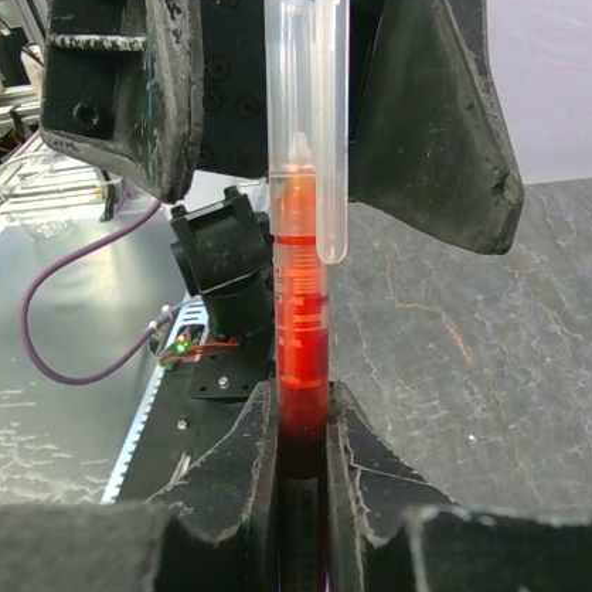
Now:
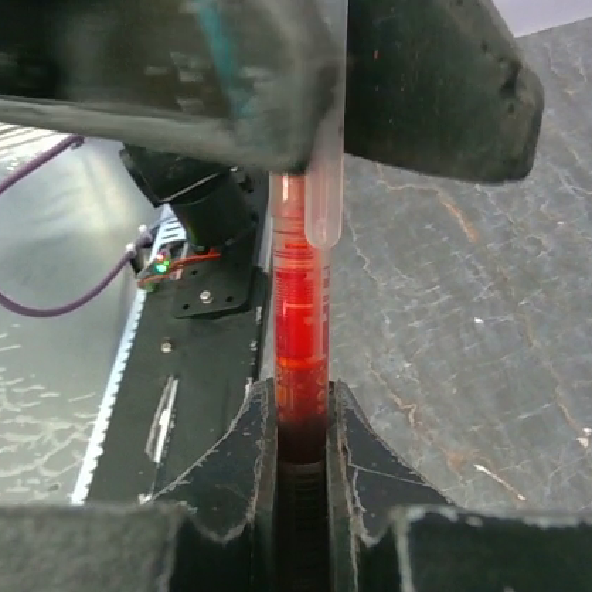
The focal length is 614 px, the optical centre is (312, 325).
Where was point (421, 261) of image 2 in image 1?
[423, 376]
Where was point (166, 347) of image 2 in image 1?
[181, 425]
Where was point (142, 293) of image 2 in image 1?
[160, 370]
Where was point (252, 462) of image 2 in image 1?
on the gripper
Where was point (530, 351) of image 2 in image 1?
[516, 472]
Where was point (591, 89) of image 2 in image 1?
[579, 244]
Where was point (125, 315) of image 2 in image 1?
[142, 388]
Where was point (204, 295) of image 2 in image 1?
[222, 380]
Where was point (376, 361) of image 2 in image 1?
hidden
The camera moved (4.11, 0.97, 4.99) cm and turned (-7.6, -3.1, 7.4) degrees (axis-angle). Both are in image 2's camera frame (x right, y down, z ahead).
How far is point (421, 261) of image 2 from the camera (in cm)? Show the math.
Same point in image 1: (423, 376)
Lens distortion: small
Without the rotation = (423, 376) rotated by (7.6, 3.1, -7.4) degrees = (458, 278)
Parallax in x = 458 - 421 = 37 px
Pixels from centre = 458 - 312 = 146 px
Depth = (focal length * move right - pixels from centre * move ahead) / parallax = (614 * 4.11 - 146 * 4.99) / 37 = (2523.54 - 728.54) / 37 = 1795 / 37 = 48.5 cm
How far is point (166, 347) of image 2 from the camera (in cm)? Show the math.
Same point in image 1: (181, 425)
Lens distortion: small
Without the rotation = (181, 425) rotated by (7.6, 3.1, -7.4) degrees = (225, 356)
Parallax in x = 225 - 166 = 59 px
Pixels from centre = 225 - 312 = -87 px
Depth = (focal length * move right - pixels from centre * move ahead) / parallax = (614 * 4.11 - (-87) * 4.99) / 59 = (2523.54 - (-434.13)) / 59 = 2957.67 / 59 = 50.1 cm
